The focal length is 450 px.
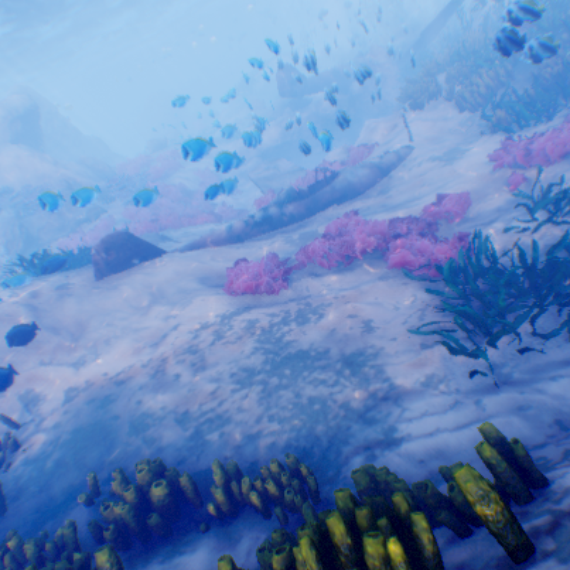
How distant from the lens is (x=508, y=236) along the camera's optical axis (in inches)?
340

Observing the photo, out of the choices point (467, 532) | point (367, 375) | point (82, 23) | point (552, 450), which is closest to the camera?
point (467, 532)

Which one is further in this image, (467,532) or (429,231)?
(429,231)

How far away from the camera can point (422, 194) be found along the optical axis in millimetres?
12128

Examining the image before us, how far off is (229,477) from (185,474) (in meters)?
0.56

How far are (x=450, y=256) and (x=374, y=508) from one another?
601 cm

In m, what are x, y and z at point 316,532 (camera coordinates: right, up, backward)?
(0.23, -1.81, -3.21)

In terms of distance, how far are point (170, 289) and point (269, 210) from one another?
408 cm

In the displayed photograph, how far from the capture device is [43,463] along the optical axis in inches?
290

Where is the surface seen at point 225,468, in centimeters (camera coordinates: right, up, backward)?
(-81, -256, -616)

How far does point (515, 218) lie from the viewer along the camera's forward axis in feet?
29.7

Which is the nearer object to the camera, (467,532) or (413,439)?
(467,532)

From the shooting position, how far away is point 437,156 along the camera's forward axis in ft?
45.1

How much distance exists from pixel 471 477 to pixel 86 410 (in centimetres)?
719

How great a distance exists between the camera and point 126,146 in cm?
6520

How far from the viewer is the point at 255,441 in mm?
6419

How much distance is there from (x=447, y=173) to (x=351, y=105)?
15109 mm

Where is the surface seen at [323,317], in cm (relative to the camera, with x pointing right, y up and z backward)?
(74, -64, -854)

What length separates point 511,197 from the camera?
32.2 ft

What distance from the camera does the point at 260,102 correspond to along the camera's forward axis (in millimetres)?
34229

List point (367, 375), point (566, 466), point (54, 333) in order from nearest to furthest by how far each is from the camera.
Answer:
1. point (566, 466)
2. point (367, 375)
3. point (54, 333)

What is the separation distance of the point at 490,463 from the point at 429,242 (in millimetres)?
6237
